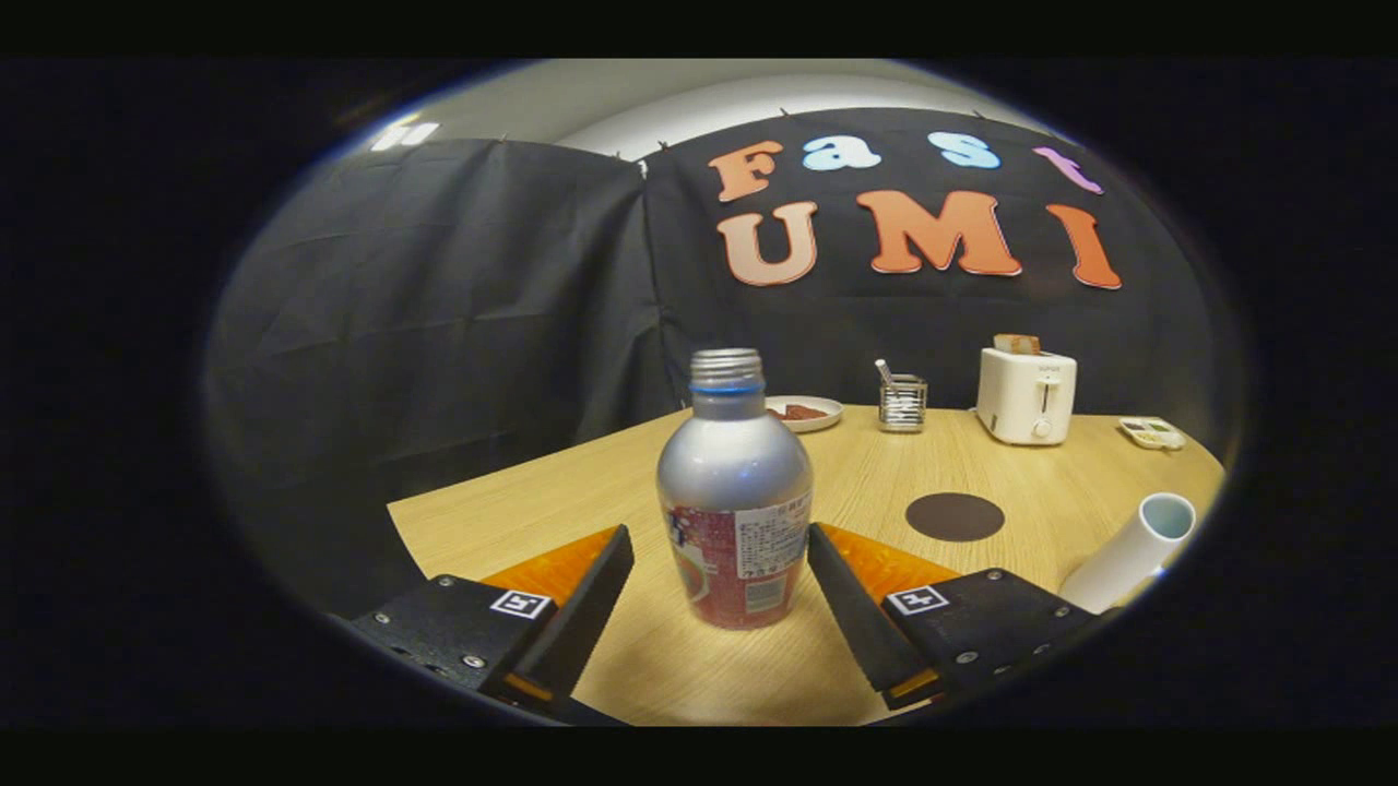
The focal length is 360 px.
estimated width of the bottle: 2.7 inches
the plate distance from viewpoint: 33.5 inches
